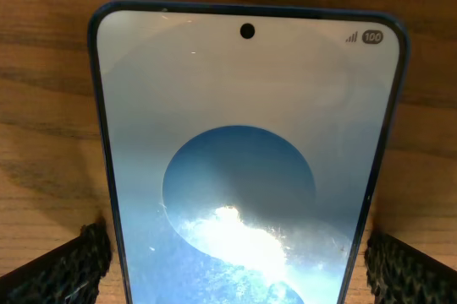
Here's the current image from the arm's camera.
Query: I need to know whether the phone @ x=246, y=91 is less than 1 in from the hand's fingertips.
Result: No
